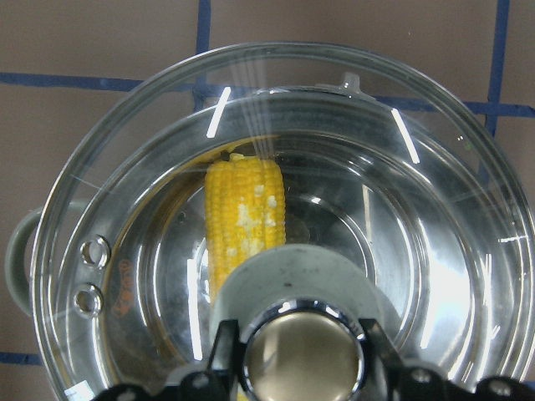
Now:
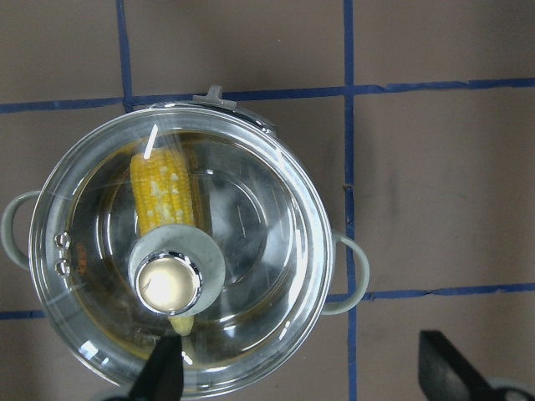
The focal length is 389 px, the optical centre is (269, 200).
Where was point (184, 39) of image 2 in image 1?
[284, 17]
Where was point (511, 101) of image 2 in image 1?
out of view
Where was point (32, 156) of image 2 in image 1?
[59, 148]
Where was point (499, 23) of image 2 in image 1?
out of view
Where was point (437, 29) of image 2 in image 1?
out of view
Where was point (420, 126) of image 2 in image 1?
out of view
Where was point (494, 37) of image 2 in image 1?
out of view
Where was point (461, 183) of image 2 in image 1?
out of view
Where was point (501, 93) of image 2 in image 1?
out of view
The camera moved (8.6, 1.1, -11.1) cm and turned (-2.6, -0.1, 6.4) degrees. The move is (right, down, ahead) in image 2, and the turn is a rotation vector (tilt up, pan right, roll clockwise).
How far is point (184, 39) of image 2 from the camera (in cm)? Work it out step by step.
Match in image 1: (284, 17)
Lens distortion: small
Without the rotation = (284, 17) rotated by (2.6, 0.1, -6.4) degrees = (263, -6)
Shift in x = 263 - 184 = 79 px
Pixels from centre = 263 - 269 = -6 px
Depth = (focal length * move right - pixels from centre * move ahead) / shift = (389 * 8.6 - (-6) * (-11.1)) / 79 = (3345.4 - 66.6) / 79 = 3278.8 / 79 = 41.5 cm
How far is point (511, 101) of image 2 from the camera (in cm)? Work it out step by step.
Match in image 1: out of view, so can't triangulate
Estimated depth ~ 42.6 cm
